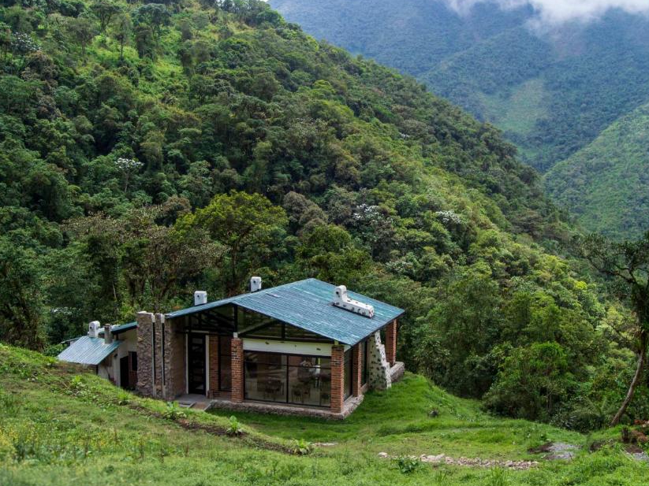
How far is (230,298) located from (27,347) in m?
9.07

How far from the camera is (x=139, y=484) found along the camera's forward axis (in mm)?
7629

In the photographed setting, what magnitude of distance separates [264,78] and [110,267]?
32.2 m

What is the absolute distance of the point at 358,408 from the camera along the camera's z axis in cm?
1887

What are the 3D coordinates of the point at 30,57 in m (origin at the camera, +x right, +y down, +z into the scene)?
(-21.31, -13.51, 45.60)

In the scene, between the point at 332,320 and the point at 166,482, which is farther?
the point at 332,320

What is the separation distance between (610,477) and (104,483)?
748 centimetres

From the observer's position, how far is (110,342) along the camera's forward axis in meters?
19.6

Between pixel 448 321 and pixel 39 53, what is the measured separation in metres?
37.5

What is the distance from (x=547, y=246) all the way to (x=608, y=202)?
17318 mm

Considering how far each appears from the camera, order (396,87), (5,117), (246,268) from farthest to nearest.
(396,87) → (5,117) → (246,268)

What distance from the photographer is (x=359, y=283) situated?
28.2 meters

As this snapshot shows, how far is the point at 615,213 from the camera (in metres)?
62.6

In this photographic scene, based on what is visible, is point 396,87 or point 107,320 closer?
point 107,320

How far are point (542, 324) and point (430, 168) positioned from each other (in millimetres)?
35417

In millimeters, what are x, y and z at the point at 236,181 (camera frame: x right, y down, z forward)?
(-6177, -4316, 43344)

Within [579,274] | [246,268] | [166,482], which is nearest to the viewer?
[166,482]

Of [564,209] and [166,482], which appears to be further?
[564,209]

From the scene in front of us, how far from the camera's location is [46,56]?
46.3 metres

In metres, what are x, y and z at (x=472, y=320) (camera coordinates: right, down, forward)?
(6.03, 3.14, 24.61)

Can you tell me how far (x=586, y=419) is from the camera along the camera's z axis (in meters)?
16.0

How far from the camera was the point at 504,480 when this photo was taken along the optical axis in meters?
9.97

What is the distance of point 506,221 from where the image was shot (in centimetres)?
5381
